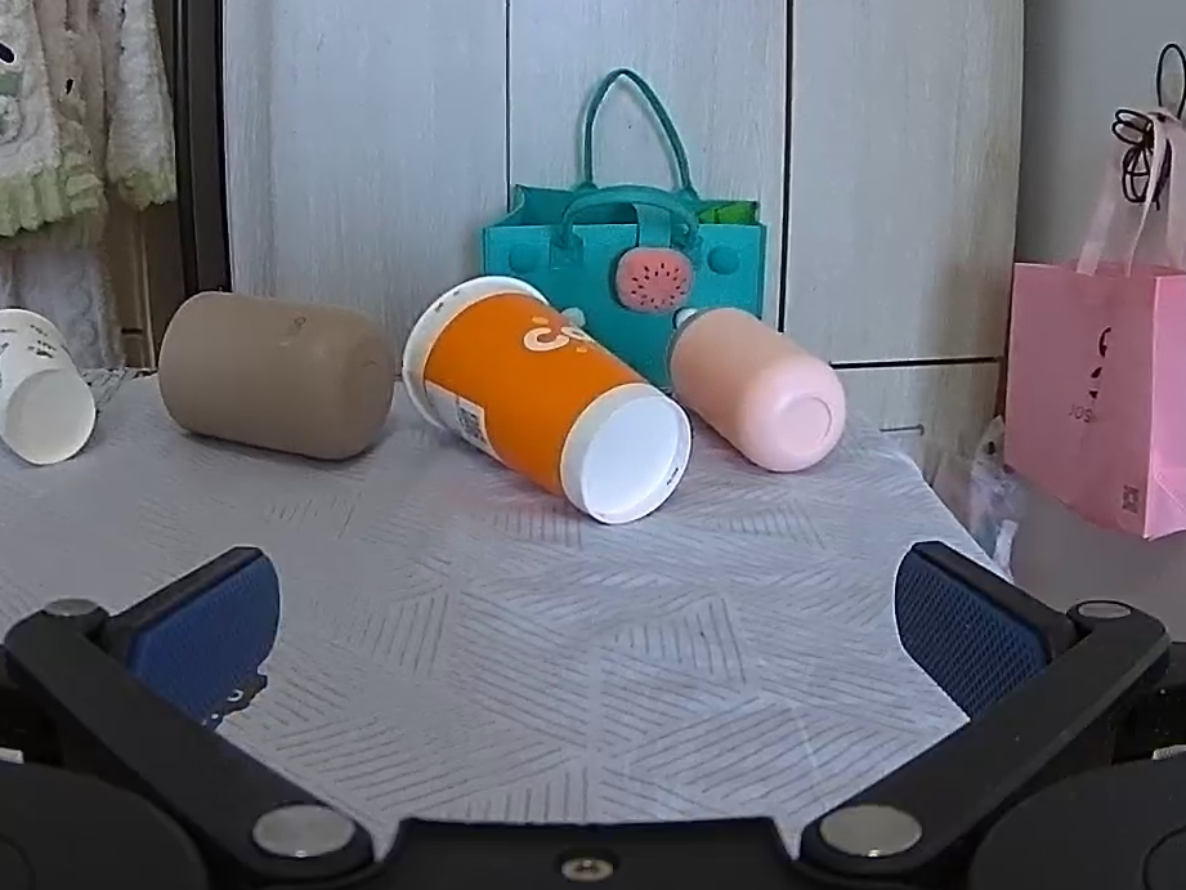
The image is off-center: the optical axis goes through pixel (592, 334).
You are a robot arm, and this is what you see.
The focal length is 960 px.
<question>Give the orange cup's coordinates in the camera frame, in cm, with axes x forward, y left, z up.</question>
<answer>(43.5, 3.9, -1.3)</answer>
